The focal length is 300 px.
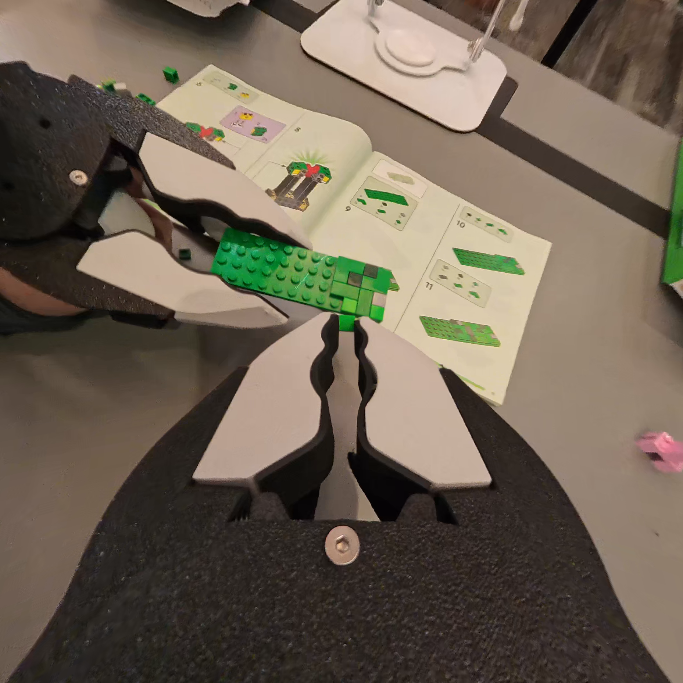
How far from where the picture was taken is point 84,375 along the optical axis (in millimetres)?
196

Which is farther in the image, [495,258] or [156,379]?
[495,258]

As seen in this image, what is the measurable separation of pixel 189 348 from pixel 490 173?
13.33 inches

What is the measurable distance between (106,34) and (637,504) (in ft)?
2.069

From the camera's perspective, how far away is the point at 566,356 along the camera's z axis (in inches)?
9.87

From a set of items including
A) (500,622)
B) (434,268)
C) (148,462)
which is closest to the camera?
(500,622)

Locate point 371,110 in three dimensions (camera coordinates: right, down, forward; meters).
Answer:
(0.032, -0.249, 0.318)

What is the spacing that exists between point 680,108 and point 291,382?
2892 millimetres

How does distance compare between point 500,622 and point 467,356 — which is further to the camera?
point 467,356

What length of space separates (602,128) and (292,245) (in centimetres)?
46.0

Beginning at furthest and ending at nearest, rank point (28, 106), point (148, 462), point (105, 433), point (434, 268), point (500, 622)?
1. point (434, 268)
2. point (105, 433)
3. point (28, 106)
4. point (148, 462)
5. point (500, 622)

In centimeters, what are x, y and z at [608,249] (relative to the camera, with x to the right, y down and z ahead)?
(27.2, -9.5, 29.9)

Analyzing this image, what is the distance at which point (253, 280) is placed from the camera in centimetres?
16.1

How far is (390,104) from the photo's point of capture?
326mm

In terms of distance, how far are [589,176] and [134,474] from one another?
1.555 ft

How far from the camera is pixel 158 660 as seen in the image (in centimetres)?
3.9

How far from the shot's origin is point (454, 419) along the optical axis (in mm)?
77

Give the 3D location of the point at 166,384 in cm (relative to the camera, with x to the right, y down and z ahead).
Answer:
(-11.8, 2.9, 20.1)

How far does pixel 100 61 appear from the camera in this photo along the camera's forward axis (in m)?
0.286

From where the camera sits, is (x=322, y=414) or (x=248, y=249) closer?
(x=322, y=414)

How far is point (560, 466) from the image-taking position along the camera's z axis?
0.718 ft

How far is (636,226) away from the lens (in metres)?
0.317

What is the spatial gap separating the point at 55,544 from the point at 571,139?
58.9 cm
